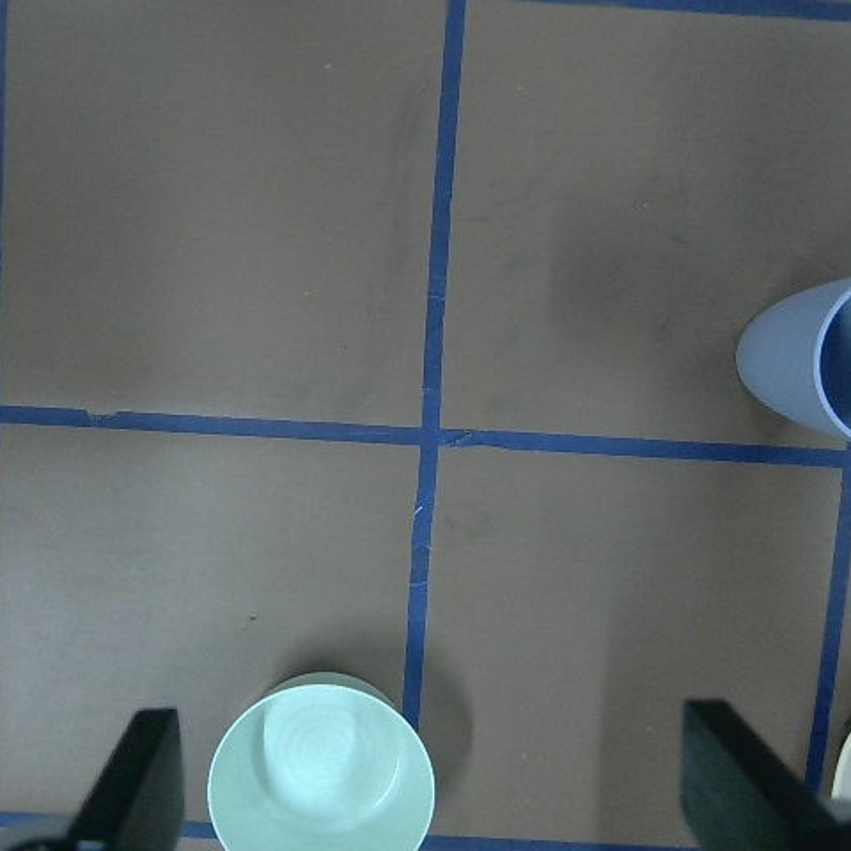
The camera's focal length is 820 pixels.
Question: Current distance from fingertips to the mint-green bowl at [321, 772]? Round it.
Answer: 35 centimeters.

